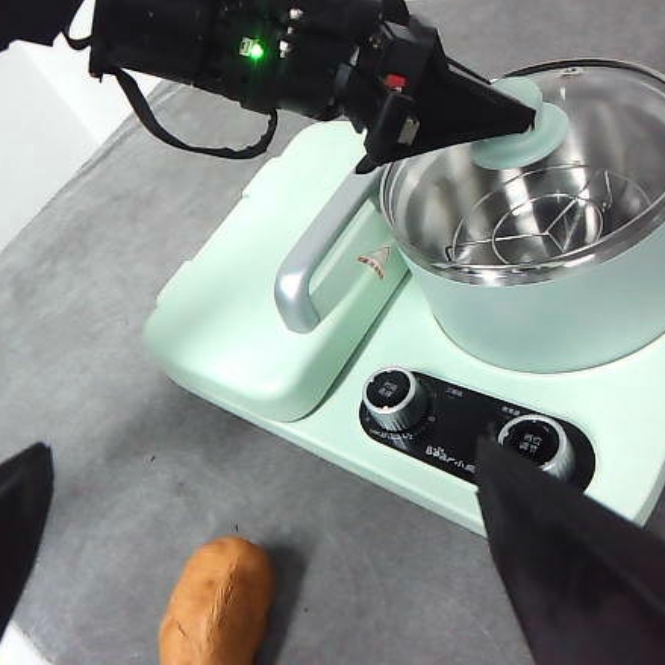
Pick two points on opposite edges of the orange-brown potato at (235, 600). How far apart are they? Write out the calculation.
Physical size ~ 6.4 cm
Edges: (168, 600), (273, 600)
Apparent size = 273 - 168 = 105 px
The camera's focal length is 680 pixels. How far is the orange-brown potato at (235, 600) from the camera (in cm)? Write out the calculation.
Distance = focal length * physical size / apparent size = 680 * 6.4 / 105 = 41.4 cm
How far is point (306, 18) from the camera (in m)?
0.29
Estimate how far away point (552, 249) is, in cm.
36.2
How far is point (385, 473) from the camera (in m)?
0.39
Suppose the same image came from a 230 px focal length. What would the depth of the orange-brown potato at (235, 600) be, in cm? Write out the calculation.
Distance = focal length * physical size / apparent size = 230 * 6.4 / 105 = 14.0 cm
